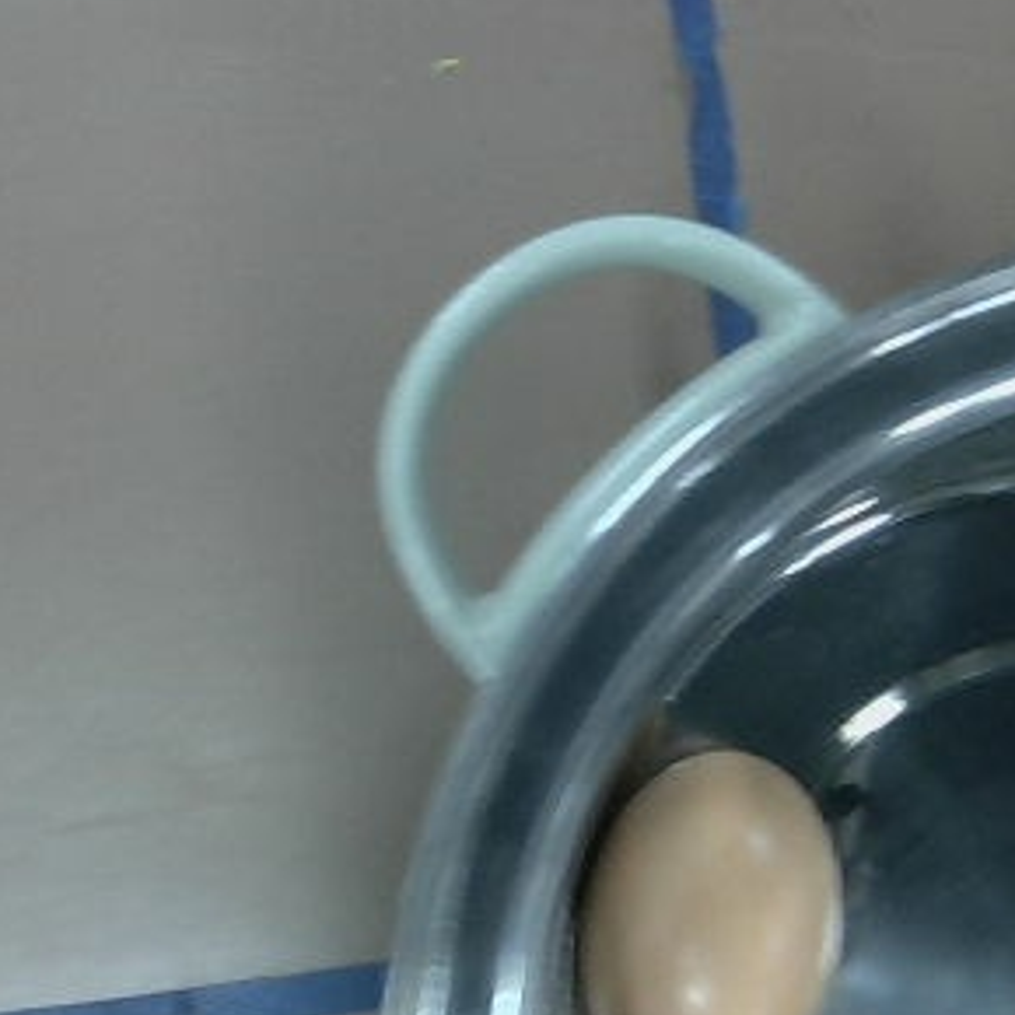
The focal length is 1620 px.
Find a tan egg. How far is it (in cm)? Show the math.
Location: (708, 904)
Opposite edges: (590, 888), (829, 968)
Span in the image = √((829 - 590)² + (968 - 888)²) = 252 px
Actual span ≈ 4.8 cm
Depth = focal length × actual span / span in the image = 1620 × 4.8 / 252 = 30.9 cm
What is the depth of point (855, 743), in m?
0.34
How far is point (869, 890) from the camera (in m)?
0.34
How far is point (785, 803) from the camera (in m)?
0.30
